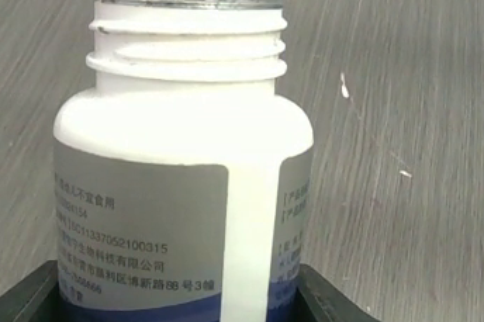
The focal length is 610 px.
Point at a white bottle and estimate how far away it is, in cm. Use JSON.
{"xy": [182, 139], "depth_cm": 9.9}
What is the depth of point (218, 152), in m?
0.099
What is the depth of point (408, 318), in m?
0.369
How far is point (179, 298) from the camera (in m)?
0.105
